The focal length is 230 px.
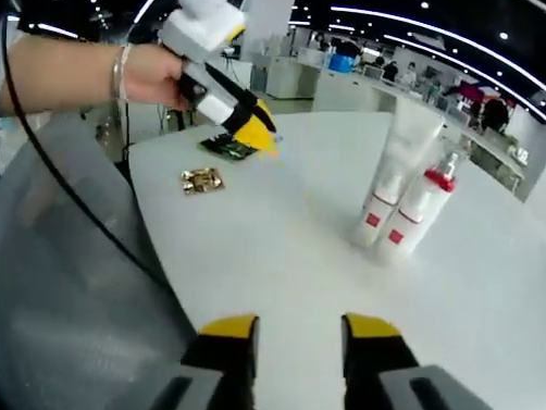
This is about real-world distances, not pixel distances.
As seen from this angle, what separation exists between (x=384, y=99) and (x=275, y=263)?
10.050 ft

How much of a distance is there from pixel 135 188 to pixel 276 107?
3.221m

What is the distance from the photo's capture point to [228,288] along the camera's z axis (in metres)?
0.219

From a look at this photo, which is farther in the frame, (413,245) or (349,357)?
(413,245)

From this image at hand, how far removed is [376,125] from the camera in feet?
2.449

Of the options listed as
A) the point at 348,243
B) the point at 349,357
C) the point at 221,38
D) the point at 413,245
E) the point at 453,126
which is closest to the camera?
the point at 349,357

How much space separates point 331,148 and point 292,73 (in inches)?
135.96

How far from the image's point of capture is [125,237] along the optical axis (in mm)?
251

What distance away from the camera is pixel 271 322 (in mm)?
196

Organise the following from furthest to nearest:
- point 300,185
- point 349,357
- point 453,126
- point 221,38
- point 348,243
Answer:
1. point 453,126
2. point 300,185
3. point 348,243
4. point 221,38
5. point 349,357

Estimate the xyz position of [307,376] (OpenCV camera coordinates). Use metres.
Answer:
(0.026, 0.149, 0.155)

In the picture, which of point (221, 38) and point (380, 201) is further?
point (380, 201)

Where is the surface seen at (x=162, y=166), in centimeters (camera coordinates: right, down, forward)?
(-20.1, -7.0, 37.6)

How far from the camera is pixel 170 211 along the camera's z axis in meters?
0.294

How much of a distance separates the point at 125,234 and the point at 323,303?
0.849 ft

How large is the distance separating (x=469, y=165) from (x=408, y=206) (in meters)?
0.851

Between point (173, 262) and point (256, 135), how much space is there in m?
0.166

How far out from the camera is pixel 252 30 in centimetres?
325.3

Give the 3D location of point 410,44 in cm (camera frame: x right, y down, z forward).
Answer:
(297.3, -375.7, 349.3)

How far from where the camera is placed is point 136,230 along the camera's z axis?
0.869 feet

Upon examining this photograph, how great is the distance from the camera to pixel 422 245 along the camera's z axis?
0.296 metres

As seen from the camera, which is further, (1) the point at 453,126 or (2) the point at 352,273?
(1) the point at 453,126

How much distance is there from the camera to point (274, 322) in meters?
0.196
